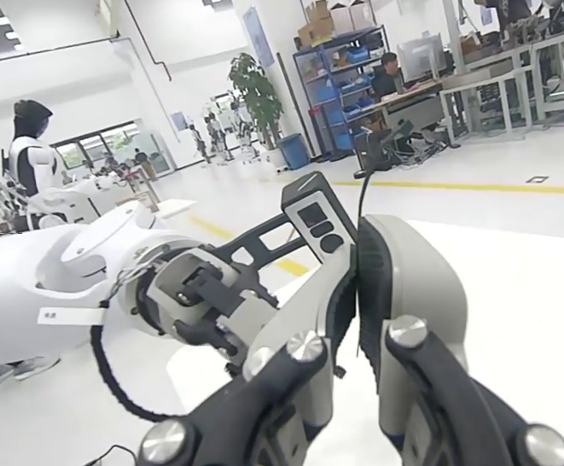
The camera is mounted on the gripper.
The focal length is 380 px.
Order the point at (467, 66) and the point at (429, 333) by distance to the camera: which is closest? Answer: point at (429, 333)
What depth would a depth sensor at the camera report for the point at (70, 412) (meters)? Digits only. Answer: 2.1
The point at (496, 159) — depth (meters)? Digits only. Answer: 3.1
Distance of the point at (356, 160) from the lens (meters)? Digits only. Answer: 4.9
